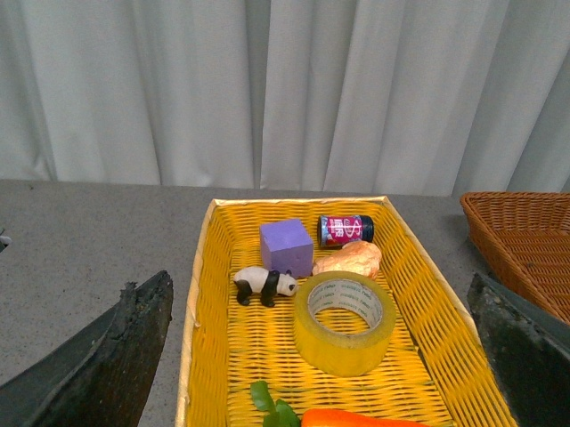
[request] How far should I advance the hand so its fingertips are level with the yellow basket seen at 201,312, in inches?
[reply] 7.5
[request] My fingers vs the yellow basket seen at 201,312: how far apart, left to right, in inches? Positive means right.
[reply] -3.7
